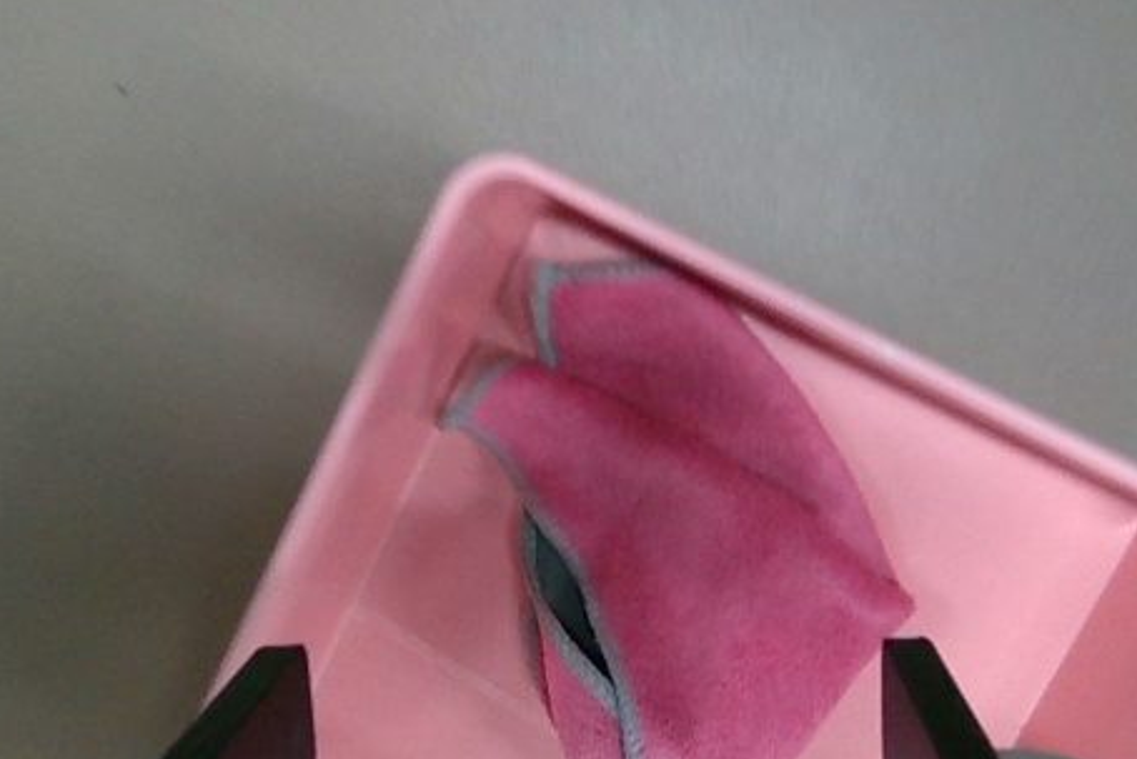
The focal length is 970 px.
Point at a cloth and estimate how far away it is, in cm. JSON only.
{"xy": [697, 527], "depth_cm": 28.4}
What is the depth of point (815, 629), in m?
0.288
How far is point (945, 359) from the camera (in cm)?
31.4
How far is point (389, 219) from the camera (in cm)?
30.4
